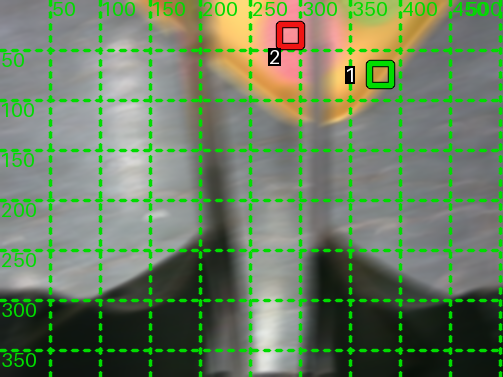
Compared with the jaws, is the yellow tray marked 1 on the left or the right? Right.
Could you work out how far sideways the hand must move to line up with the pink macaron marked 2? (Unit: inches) Right by 0.5 in.
